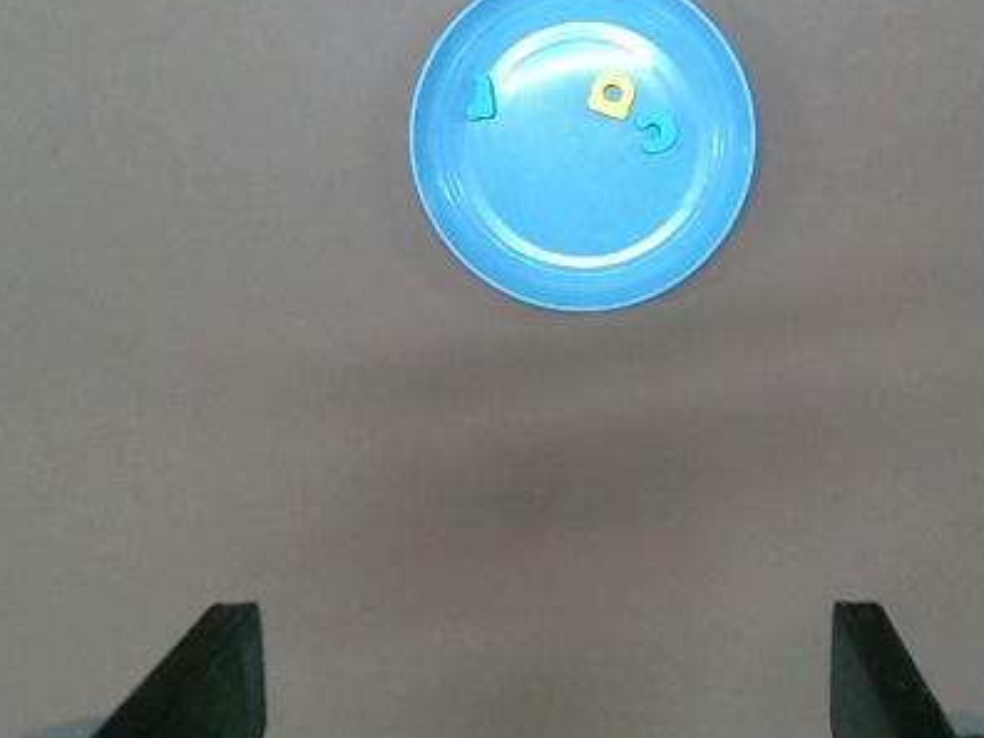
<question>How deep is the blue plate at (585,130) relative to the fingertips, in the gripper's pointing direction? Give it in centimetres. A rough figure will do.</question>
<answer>42</answer>
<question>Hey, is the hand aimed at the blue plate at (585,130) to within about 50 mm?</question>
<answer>no</answer>
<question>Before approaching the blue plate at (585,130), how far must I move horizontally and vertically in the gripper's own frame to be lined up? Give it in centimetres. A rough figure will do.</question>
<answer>left: 1, then up: 10</answer>
